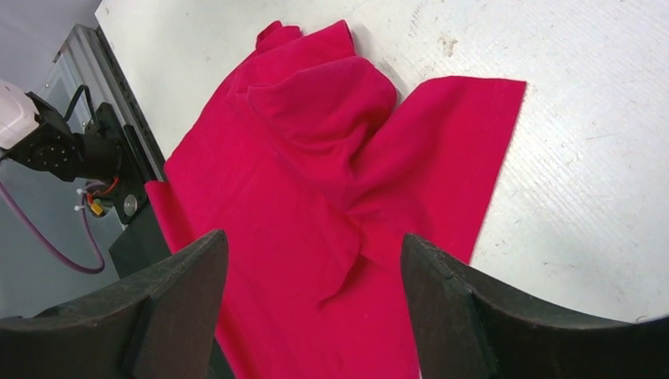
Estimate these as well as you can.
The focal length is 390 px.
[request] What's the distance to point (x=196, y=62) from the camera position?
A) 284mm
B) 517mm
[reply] B
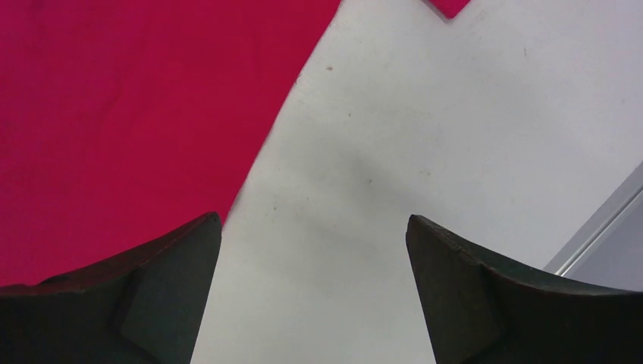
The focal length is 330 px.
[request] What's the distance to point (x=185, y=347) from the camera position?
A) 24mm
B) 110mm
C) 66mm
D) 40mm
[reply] B
